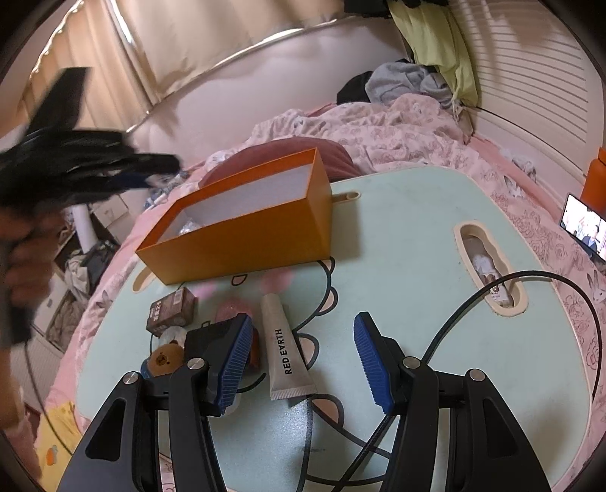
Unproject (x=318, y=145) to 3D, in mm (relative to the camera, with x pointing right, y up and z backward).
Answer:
(27, 190, -361)

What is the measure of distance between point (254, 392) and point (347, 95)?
1.25 m

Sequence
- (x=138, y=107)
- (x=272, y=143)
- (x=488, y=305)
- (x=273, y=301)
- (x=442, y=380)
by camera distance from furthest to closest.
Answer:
(x=138, y=107), (x=272, y=143), (x=273, y=301), (x=488, y=305), (x=442, y=380)

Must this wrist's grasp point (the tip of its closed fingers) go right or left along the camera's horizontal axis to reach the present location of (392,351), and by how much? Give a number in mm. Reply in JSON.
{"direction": "right", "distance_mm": 35}

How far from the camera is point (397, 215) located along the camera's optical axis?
226 millimetres

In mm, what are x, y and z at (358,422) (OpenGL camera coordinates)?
(32, -95, -107)

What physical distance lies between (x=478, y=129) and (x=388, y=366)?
964 millimetres

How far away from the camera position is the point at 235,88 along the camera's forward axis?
3.455 ft

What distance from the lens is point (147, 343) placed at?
0.22 m

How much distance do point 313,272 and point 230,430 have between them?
0.15 metres

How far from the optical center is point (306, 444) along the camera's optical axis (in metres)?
0.11

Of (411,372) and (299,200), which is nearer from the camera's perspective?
(411,372)

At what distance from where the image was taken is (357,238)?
22.3 centimetres

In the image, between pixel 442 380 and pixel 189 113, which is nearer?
pixel 442 380

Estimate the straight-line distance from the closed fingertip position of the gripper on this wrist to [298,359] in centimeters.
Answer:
3.5

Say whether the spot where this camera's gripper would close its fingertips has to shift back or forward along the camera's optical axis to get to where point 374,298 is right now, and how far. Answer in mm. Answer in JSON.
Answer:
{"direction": "forward", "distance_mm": 38}

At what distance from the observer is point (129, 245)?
985 mm

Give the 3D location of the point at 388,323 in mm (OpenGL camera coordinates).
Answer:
(59, -45, -149)

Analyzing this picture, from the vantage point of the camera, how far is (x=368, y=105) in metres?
0.86

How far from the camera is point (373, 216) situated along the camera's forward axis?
0.24m

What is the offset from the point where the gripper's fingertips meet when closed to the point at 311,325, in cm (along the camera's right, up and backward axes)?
(0.6, -1.5, -4.1)

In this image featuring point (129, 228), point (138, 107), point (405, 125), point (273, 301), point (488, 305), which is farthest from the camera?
point (129, 228)

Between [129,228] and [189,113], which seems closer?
[189,113]

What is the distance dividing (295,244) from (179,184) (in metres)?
1.45

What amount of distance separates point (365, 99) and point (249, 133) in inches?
28.47

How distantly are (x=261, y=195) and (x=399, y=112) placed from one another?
2.141 ft

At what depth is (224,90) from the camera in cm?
105.8
